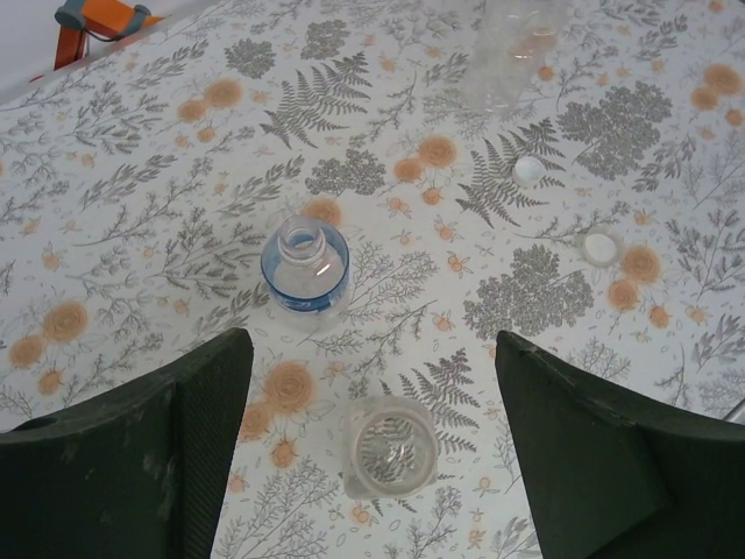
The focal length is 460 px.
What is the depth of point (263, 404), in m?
0.404
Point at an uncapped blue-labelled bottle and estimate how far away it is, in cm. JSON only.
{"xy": [305, 270], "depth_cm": 30.6}
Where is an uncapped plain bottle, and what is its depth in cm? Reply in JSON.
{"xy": [390, 448], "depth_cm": 21.6}
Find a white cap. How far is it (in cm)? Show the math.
Location: (529, 169)
Edges: (517, 182), (538, 161)
Size in the image = sqrt((538 - 517)^2 + (182 - 161)^2) = 30 px
Actual size ≈ 3.2 cm
Distance from the camera = focal length * actual size / size in the image = 460 * 3.2 / 30 = 49.1 cm
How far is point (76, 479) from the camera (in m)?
0.064
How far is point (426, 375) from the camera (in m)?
0.416
